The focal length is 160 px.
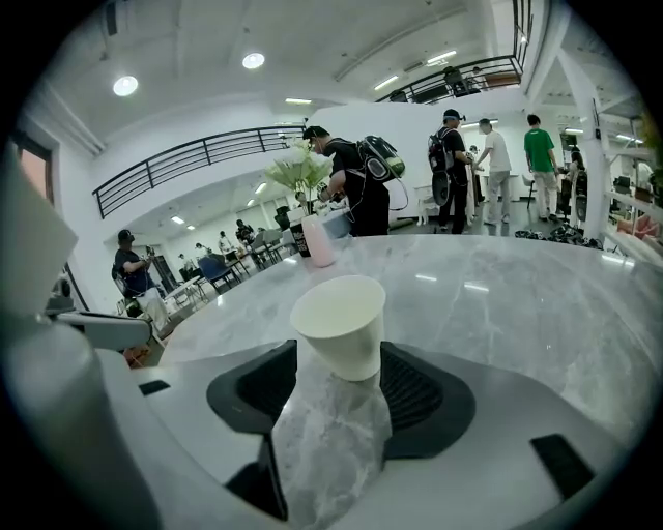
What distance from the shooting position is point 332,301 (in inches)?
4.58

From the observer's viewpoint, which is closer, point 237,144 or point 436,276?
point 436,276

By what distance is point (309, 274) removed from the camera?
0.372m

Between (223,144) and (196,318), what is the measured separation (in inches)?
186.60

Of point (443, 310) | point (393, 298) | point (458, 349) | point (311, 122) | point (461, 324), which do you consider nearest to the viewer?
point (458, 349)

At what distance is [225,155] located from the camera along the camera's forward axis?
9.569 ft

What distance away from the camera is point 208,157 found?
2.670m

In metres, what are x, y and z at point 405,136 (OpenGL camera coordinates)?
(1.380, 2.585, -2.381)

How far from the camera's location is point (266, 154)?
11.295 feet

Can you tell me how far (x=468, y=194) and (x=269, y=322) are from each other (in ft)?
10.612

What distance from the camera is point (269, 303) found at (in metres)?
0.297

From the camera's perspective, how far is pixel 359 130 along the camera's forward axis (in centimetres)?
287.3

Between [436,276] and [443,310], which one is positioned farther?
[436,276]

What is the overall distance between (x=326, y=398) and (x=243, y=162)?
469.4cm

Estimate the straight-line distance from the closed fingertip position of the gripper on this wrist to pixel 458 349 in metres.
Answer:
0.121

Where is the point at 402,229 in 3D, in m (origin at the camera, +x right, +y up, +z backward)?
(1.337, 0.765, -2.923)

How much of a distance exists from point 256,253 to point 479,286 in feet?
11.434

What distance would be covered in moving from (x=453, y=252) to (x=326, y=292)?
0.272 metres

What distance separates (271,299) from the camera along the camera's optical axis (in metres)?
0.311

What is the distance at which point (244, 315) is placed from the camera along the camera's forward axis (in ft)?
0.928

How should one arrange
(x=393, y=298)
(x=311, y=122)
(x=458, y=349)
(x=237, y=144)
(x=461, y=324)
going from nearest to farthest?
(x=458, y=349), (x=461, y=324), (x=393, y=298), (x=237, y=144), (x=311, y=122)

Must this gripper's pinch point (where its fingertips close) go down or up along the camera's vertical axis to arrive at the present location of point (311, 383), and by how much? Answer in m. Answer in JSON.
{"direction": "down", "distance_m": 0.058}

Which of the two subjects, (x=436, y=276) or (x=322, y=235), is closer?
(x=436, y=276)

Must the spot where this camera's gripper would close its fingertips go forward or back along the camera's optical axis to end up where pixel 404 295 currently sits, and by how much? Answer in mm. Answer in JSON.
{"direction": "forward", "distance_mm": 97}

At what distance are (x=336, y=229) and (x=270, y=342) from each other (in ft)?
3.745

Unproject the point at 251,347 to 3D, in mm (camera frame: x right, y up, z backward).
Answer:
(-120, -114, -195)

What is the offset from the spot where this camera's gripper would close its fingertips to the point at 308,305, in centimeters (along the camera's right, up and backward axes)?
(-1.4, 2.3, -1.3)
